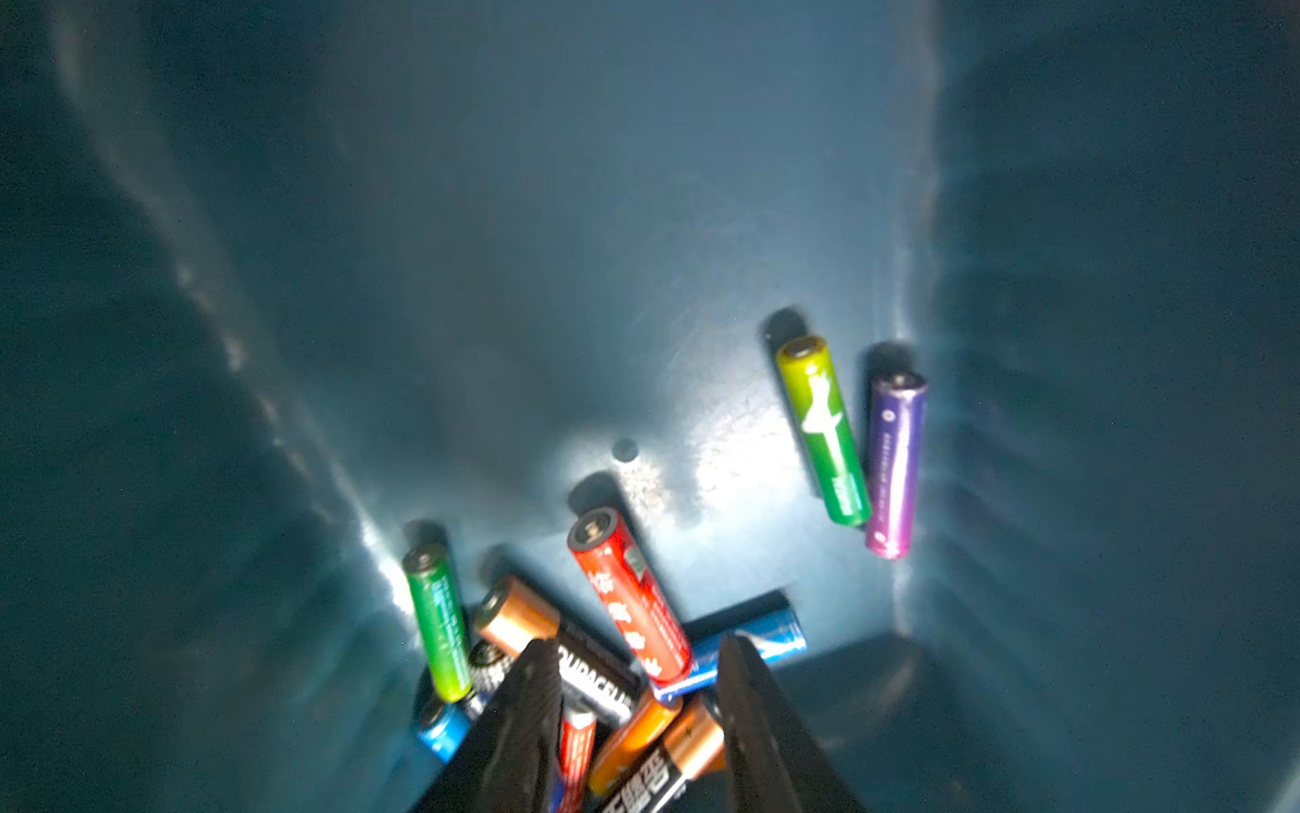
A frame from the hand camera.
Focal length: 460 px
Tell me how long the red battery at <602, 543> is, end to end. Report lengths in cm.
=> 4.9 cm
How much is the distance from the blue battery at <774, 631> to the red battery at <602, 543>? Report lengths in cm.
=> 5.7 cm
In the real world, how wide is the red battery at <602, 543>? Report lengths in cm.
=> 1.3 cm
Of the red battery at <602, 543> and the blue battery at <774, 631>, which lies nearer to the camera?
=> the red battery
